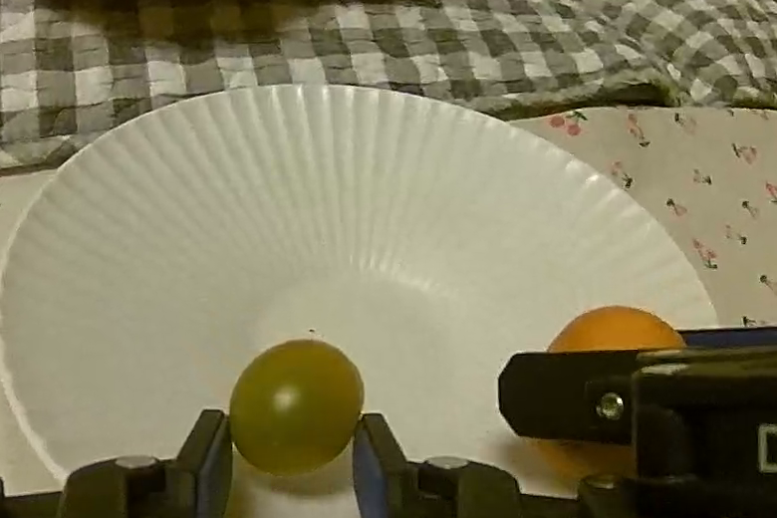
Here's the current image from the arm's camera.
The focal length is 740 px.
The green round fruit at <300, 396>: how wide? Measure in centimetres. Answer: roughly 2.8 centimetres
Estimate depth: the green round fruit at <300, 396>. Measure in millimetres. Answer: It's 151 millimetres away.
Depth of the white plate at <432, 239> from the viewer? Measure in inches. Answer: Somewhere near 10.4 inches.
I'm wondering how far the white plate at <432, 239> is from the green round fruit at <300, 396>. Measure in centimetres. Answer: About 12.8 centimetres.
